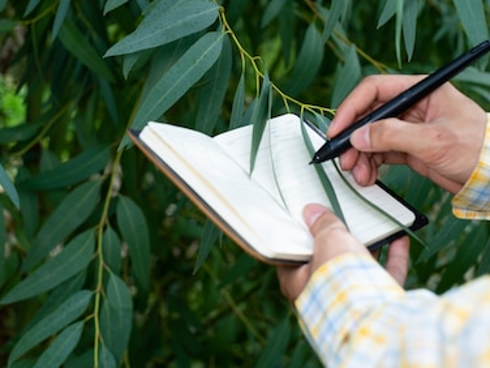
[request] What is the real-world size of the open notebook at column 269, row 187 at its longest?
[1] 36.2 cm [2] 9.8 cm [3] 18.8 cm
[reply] [3] 18.8 cm
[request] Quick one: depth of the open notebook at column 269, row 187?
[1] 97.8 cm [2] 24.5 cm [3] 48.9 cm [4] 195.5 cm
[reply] [1] 97.8 cm
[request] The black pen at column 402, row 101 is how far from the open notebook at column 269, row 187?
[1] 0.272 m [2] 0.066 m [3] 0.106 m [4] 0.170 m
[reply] [3] 0.106 m
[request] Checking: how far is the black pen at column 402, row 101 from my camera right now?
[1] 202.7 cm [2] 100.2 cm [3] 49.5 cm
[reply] [2] 100.2 cm
